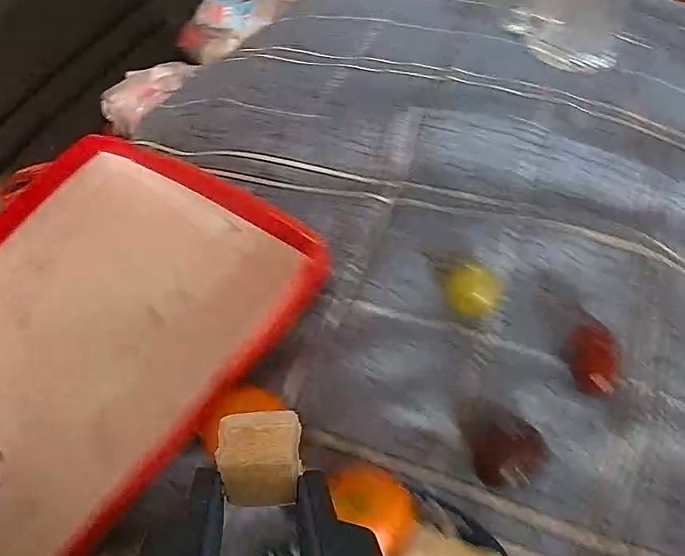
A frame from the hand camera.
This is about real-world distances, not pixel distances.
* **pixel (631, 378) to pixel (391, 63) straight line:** 28.7cm
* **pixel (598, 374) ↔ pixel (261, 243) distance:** 17.6cm
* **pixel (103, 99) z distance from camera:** 82.6cm
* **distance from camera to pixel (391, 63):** 36.7cm
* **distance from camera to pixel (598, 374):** 18.3cm
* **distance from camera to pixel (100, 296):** 24.9cm
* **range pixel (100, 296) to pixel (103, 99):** 74.9cm
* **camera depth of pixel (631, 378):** 19.0cm
